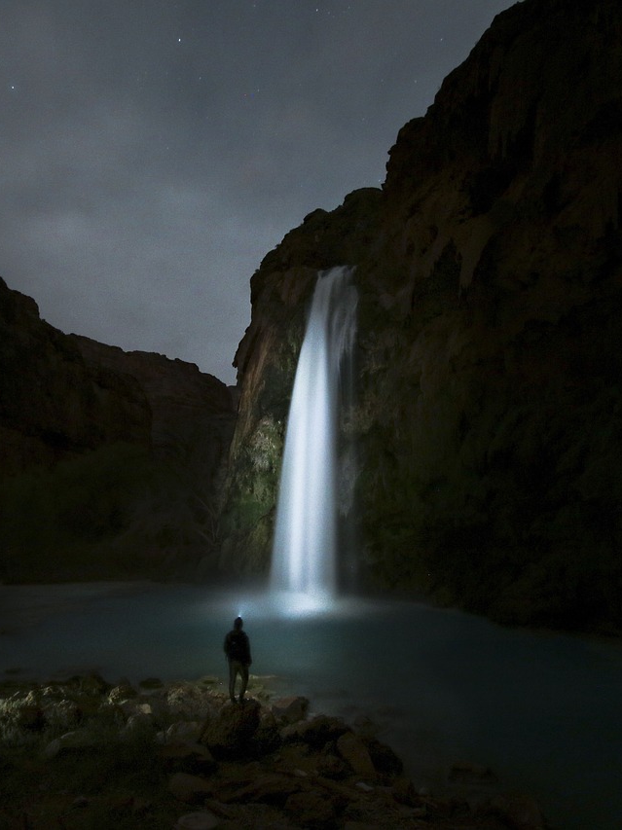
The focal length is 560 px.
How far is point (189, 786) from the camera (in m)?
4.305
